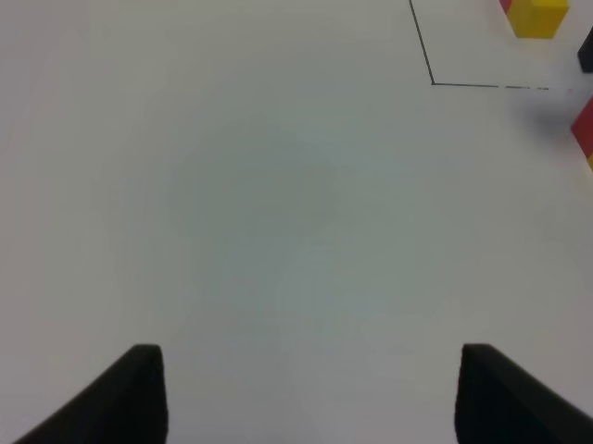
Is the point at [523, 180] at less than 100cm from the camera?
Yep.
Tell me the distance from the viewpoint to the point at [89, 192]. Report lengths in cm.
38.5cm.
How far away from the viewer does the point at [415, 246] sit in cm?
37.0cm.
